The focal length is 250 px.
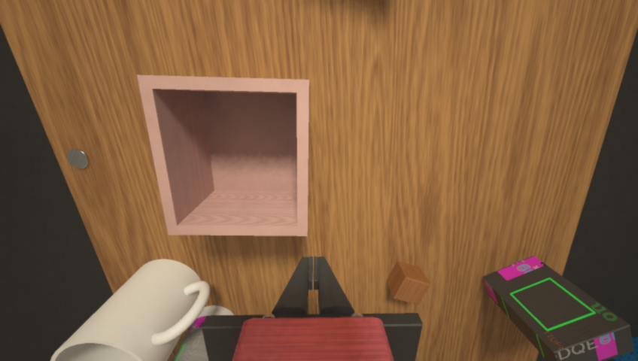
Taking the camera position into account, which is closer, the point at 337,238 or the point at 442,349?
the point at 337,238

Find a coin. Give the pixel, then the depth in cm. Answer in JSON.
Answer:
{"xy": [77, 158], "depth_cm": 24.1}

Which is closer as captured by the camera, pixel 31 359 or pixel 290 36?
pixel 290 36

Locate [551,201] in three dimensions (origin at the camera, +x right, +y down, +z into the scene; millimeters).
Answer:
(255, 23, 270)

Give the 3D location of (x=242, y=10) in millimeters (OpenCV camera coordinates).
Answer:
(-64, -143, 207)

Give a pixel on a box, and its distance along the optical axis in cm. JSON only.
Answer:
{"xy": [557, 313], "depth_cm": 23.2}

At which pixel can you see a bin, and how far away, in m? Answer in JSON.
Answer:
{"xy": [230, 153], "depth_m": 0.242}

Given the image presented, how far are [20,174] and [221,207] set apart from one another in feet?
5.048

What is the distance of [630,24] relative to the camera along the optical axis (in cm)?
21.7

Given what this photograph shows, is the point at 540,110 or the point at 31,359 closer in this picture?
the point at 540,110

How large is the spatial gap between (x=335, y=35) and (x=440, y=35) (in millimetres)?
92

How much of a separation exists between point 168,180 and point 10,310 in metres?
2.099

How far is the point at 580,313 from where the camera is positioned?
0.224 meters

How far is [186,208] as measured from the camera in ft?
0.651

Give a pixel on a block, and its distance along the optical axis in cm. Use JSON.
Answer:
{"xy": [408, 283], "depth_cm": 26.3}

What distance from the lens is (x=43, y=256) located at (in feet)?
4.077

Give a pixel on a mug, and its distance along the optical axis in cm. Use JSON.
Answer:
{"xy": [141, 317], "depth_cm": 21.6}

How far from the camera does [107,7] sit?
0.669 feet

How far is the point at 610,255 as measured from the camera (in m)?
1.321

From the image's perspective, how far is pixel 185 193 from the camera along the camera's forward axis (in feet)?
0.642

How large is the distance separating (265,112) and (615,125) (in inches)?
64.20

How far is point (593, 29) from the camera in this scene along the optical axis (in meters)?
0.217
